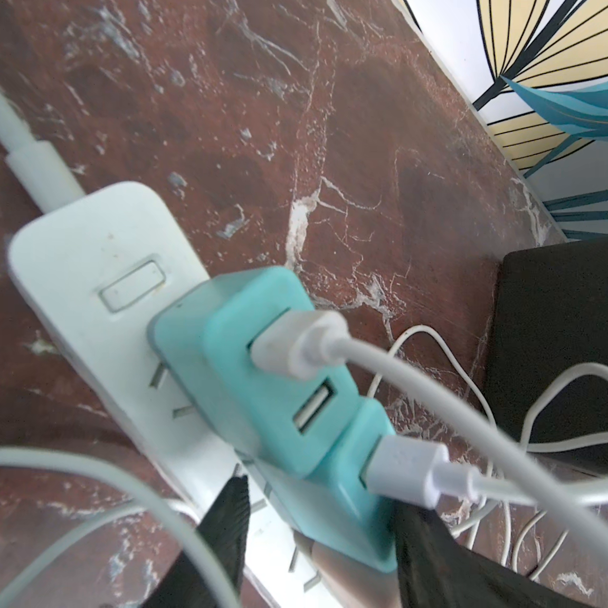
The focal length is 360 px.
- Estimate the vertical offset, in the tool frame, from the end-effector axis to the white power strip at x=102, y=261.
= 52 mm up
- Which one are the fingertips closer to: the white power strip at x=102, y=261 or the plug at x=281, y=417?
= plug
